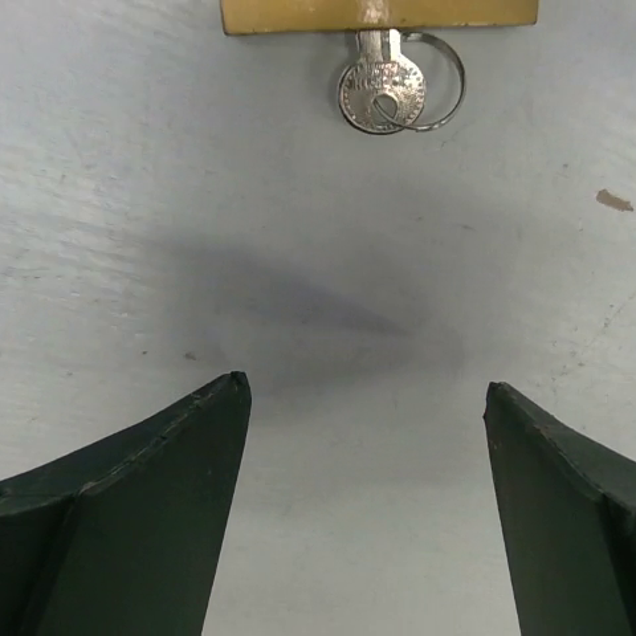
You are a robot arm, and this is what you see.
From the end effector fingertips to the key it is 76 millimeters.
